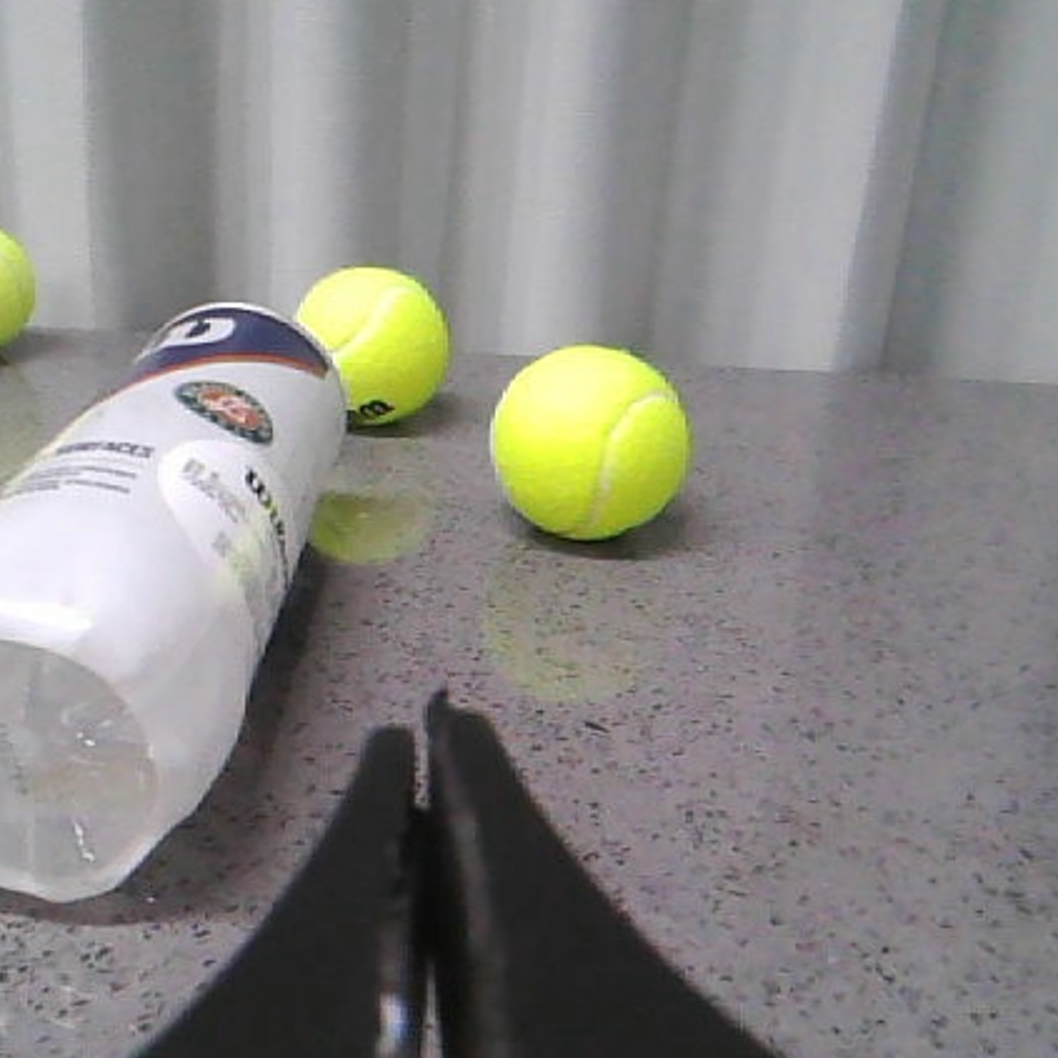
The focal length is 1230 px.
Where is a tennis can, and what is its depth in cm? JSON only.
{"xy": [103, 629], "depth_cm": 22.5}
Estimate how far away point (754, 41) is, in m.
0.617
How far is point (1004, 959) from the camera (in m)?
0.242
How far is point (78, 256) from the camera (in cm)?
64.7
